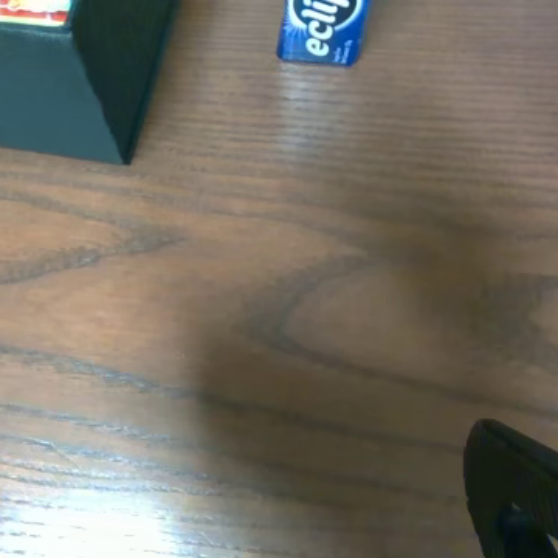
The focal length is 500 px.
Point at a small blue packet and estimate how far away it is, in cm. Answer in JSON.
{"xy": [323, 47], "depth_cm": 23.3}
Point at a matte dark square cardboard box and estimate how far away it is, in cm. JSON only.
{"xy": [17, 86], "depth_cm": 18.9}
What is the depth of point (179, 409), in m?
0.192
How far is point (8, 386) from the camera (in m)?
0.199
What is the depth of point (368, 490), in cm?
17.8
